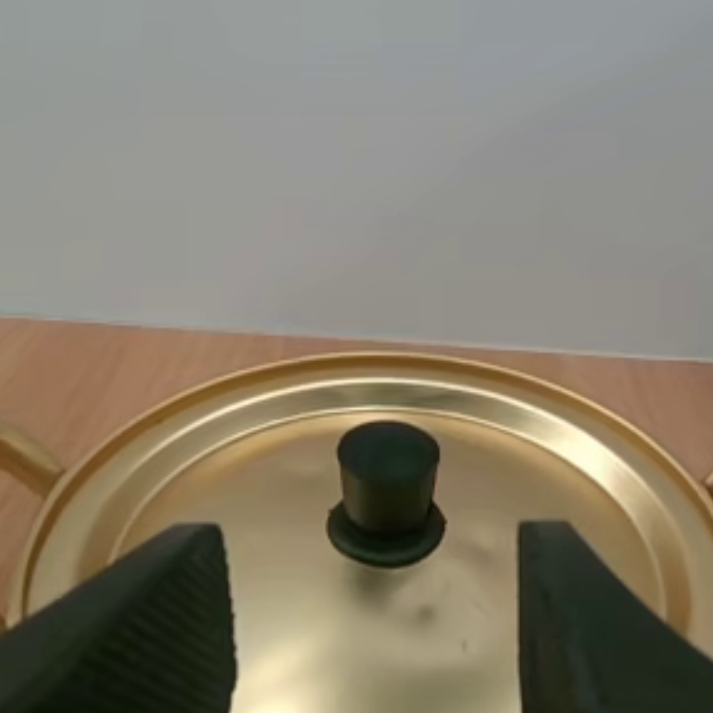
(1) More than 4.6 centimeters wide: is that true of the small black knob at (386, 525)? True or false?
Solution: False.
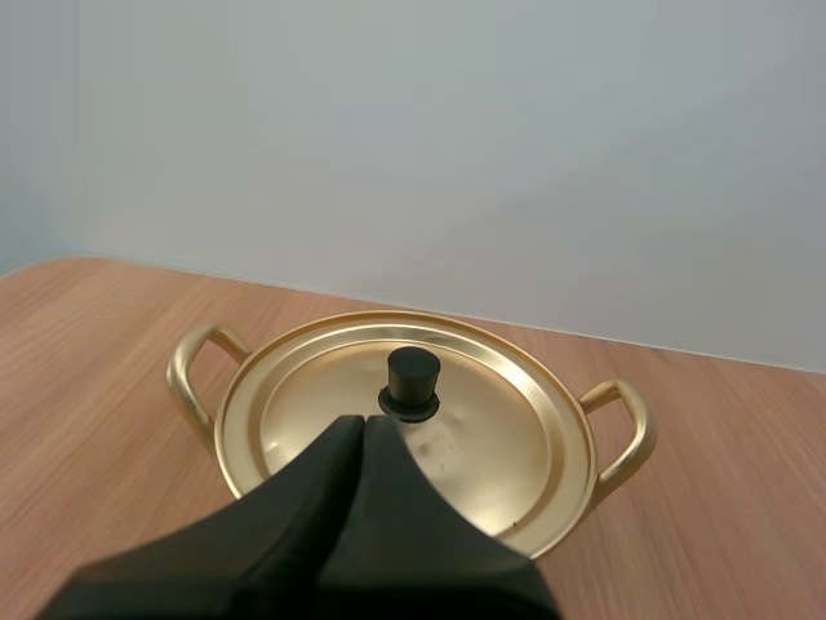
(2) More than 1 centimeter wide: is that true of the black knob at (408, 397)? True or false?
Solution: True.
